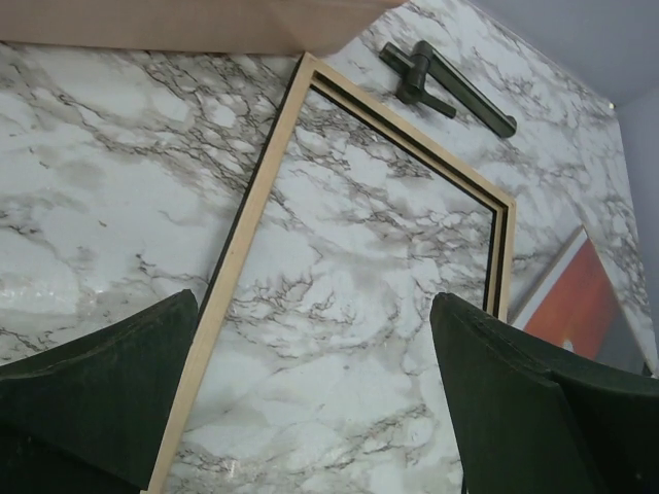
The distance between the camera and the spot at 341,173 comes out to 41.6cm.
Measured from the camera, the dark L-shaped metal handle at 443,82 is 53.5cm away.
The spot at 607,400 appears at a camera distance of 5.5cm.
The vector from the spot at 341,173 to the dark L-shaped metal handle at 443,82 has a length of 23.4cm.
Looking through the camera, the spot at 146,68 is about 33.0cm away.
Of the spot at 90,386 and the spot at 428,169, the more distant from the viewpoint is the spot at 428,169.
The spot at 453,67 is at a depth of 51.9cm.
